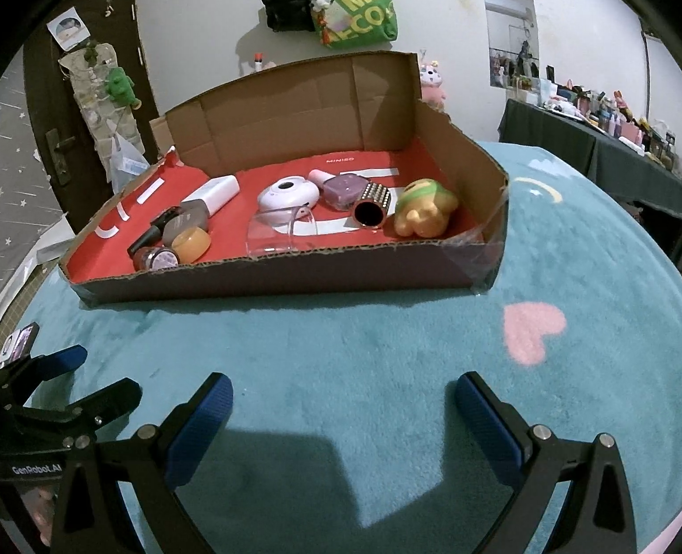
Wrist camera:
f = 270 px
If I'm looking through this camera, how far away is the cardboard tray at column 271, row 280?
About 0.144 m.

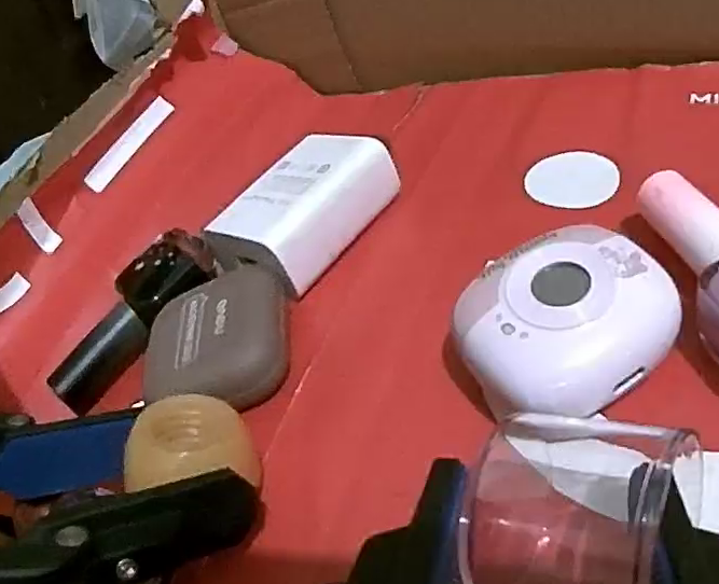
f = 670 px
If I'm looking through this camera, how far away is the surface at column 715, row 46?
About 0.217 m.

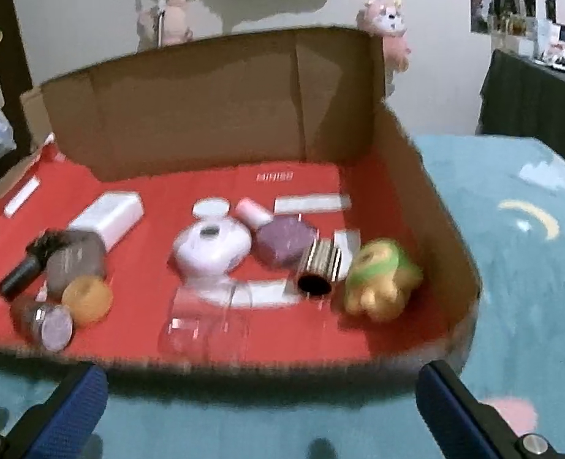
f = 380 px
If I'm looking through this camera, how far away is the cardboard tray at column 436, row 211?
About 0.175 m.

